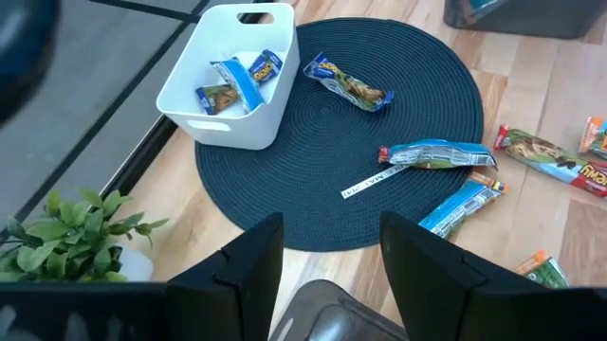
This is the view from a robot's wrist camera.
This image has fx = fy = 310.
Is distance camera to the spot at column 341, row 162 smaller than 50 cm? Yes
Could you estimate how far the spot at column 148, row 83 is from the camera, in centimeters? Approximately 186 cm
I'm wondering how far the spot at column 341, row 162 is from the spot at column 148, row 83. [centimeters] Approximately 186 cm
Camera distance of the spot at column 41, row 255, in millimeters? Approximately 229 mm
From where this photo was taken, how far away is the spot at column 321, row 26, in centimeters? Approximately 50 cm
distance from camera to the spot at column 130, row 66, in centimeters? Approximately 196 cm
